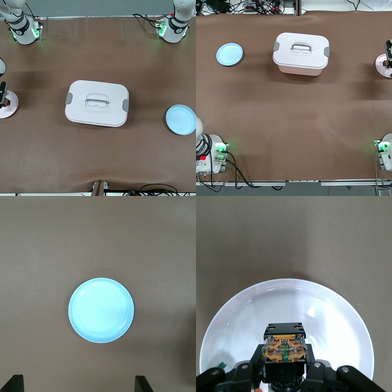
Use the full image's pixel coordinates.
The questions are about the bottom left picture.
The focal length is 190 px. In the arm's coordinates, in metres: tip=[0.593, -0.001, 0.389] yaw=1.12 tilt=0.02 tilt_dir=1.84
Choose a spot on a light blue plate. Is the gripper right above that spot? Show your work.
Light blue plate: at (101, 309)
Where the gripper would land: (85, 326)
Gap right in the picture ≈ 0.048 m
Gap up in the picture ≈ 0.048 m
Picture right, in the arm's axes = (cos(yaw), sin(yaw)) = (cos(1.12), sin(1.12)) = (0.436, 0.900)
Picture up, in the arm's axes = (-sin(yaw), cos(yaw)) = (-0.900, 0.436)
Move = gap right * picture right + gap up * picture up = 0.048 * (0.436, 0.900) + 0.048 * (-0.900, 0.436) = (-0.022, 0.064) m
New position = tip + move = (0.593, -0.001) + (-0.022, 0.064) = (0.571, 0.063) m
Length of the move = sqrt((-0.022)^2 + 0.064^2) = 0.068 m
Lined up (within 0.02 m)? 0.068 >= 0.02, so no
